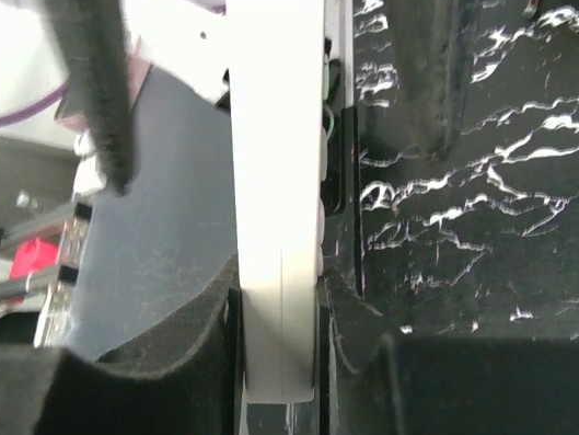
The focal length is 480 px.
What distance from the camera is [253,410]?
1.508 ft

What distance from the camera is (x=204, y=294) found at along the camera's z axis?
0.11m

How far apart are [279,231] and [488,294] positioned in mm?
303

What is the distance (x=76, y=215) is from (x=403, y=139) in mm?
608

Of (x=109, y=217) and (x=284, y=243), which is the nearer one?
(x=284, y=243)

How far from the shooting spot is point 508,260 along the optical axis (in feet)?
1.19

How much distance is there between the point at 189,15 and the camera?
15.71 inches

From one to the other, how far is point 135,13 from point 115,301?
42.1cm

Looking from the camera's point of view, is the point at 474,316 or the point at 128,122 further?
the point at 474,316

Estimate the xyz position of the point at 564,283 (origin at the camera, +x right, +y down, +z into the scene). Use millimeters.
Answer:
(198, 47, 333)

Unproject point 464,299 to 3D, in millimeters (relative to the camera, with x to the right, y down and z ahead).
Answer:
(140, 65, 373)

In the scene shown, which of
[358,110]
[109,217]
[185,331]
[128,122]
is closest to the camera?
[185,331]

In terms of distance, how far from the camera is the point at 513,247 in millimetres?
364

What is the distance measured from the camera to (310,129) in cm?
10.0

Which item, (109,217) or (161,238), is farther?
(109,217)

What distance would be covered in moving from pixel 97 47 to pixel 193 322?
0.06 meters

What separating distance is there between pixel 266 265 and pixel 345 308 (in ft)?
0.08

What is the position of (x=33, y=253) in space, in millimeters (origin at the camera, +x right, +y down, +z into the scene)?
(-506, 71, 956)

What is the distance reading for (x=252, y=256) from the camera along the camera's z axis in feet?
0.37

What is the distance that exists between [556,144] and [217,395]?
0.37 m

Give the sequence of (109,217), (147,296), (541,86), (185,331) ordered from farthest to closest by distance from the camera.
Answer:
(109,217) > (147,296) > (541,86) > (185,331)

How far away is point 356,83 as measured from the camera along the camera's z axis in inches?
20.84

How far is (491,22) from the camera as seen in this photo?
1.462 feet
